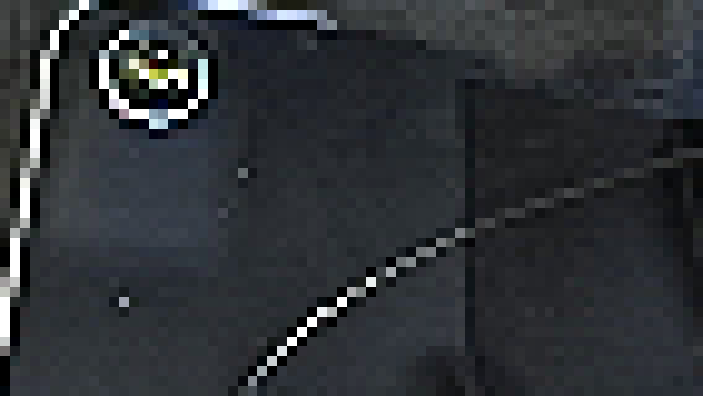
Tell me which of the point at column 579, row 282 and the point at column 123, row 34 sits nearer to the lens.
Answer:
The point at column 123, row 34
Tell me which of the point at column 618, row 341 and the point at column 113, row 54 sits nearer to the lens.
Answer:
The point at column 113, row 54
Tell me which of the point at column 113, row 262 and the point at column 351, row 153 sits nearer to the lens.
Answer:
The point at column 113, row 262
